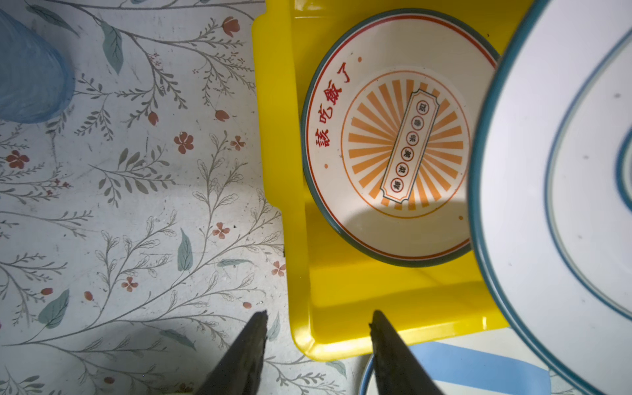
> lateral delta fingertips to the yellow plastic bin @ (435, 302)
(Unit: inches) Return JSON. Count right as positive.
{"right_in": 3.0}
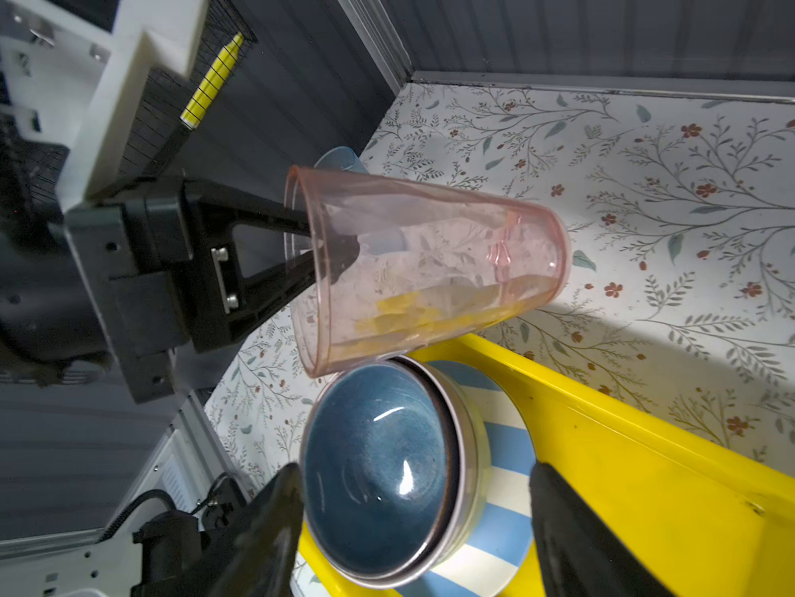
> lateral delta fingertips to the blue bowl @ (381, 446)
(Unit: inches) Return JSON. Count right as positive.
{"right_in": -1.3}
